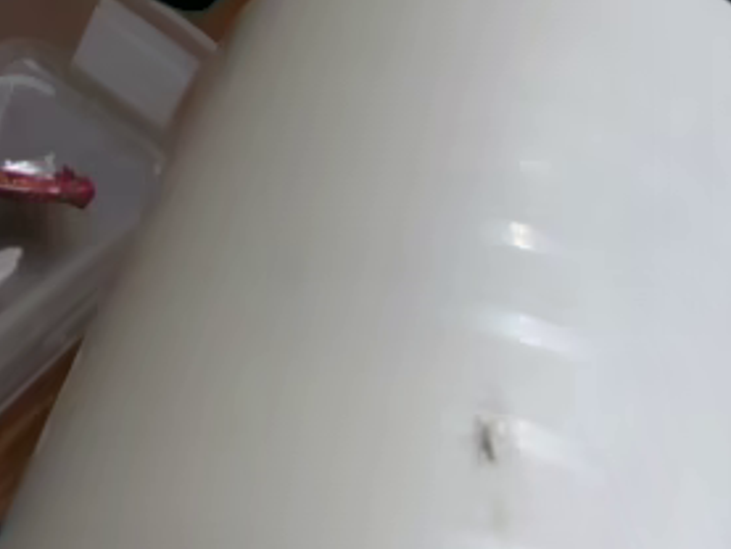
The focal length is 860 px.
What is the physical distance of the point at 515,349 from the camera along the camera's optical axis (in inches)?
2.38

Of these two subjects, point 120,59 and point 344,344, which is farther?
point 120,59

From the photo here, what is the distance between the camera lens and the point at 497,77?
7.1cm

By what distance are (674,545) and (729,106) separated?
0.138 ft

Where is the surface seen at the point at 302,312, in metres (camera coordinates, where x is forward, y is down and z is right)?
(0.063, 0.003, -0.004)

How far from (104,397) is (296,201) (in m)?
0.02

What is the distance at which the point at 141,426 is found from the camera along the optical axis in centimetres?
6.4

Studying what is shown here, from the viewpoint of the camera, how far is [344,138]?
0.07 meters

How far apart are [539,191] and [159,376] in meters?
0.03

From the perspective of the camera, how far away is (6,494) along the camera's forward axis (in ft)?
1.43

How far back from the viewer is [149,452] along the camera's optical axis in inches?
2.43

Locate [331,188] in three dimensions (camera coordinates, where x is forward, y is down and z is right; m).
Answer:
(0.068, -0.007, -0.003)

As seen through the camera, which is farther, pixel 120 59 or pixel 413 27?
pixel 120 59

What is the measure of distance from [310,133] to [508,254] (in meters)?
0.02

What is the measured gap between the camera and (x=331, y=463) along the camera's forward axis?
2.22 inches

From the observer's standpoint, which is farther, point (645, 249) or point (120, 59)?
point (120, 59)

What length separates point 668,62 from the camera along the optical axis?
76mm

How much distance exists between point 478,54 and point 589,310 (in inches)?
0.96

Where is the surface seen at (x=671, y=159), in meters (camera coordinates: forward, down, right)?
(0.072, -0.010, 0.027)

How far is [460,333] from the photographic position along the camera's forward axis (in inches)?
2.38
